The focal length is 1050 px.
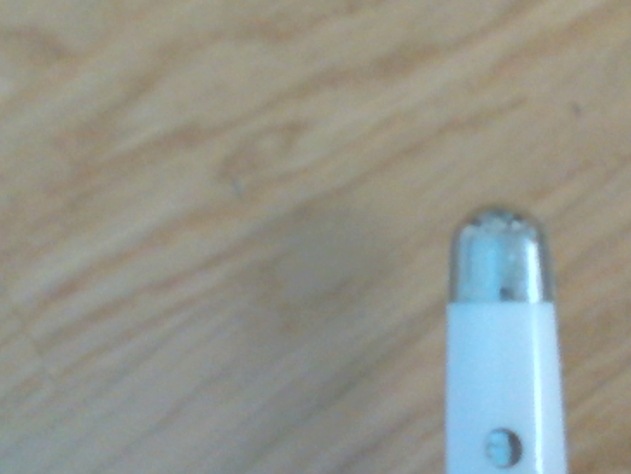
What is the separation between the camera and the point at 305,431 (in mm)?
175

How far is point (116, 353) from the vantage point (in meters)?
0.18

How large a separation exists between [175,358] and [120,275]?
0.02 meters

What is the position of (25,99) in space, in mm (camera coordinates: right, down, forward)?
(-52, -25, 188)

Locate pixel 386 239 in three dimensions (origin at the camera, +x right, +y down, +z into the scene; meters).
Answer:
(0.012, 0.000, 0.176)

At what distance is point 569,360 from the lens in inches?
6.69

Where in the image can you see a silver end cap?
(500, 260)

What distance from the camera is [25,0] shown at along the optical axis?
0.622 feet

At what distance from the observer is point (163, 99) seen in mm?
184

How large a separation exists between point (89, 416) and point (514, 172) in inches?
3.26

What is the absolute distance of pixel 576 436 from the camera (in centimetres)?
16.8

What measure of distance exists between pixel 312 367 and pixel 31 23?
3.17 inches

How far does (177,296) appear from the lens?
0.591 ft

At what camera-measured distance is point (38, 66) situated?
0.617ft

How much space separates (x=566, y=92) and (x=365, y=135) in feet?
0.11
